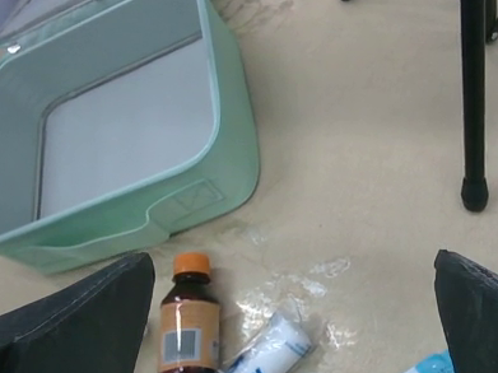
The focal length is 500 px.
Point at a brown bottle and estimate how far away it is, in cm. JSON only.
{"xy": [190, 309], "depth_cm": 36.0}
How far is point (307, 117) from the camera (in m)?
0.447
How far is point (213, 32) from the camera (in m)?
0.424
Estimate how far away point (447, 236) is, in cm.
35.9
